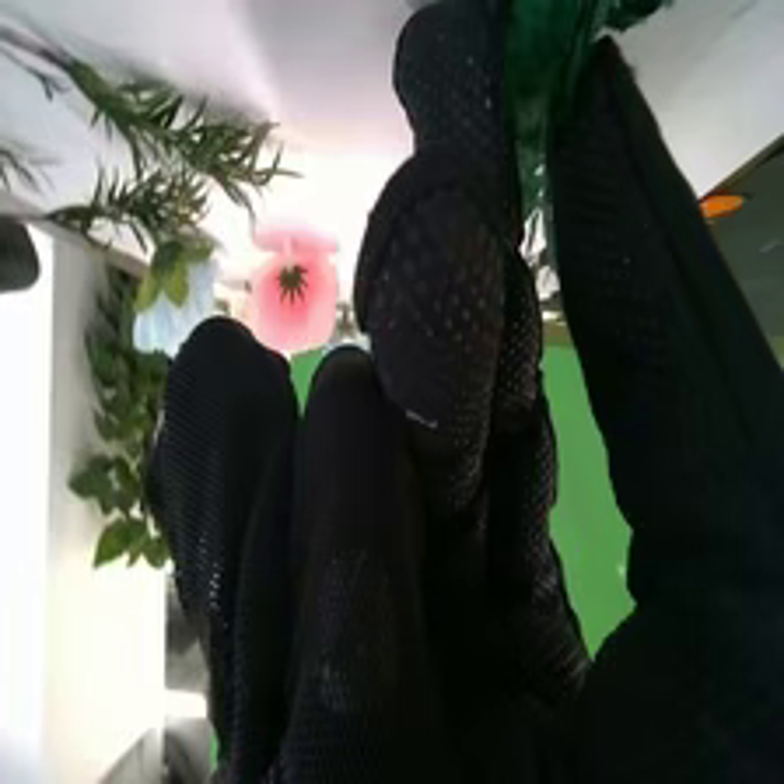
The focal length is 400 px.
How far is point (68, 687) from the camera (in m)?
2.44
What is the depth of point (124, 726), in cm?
286.6
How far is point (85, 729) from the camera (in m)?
2.57
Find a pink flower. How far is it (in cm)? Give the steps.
Position in the image: (292, 302)
Edge pixels: (253, 285), (337, 296)
Span in the image = sqrt((337 - 253)^2 + (296 - 285)^2) = 85 px
True span ≈ 5.0 cm
Distance from the camera = focal length * true span / span in the image = 400 * 5.0 / 85 = 23.5 cm
